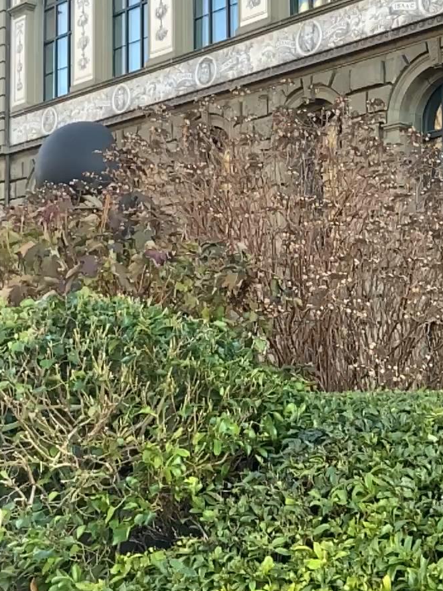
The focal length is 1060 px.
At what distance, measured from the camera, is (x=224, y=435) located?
4276 mm

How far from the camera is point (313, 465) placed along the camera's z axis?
4.00 meters

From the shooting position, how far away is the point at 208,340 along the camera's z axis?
4.67 m

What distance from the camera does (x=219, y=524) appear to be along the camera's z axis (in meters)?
3.83

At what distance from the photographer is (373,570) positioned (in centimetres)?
320

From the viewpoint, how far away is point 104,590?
3670 mm

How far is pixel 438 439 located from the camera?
390 centimetres
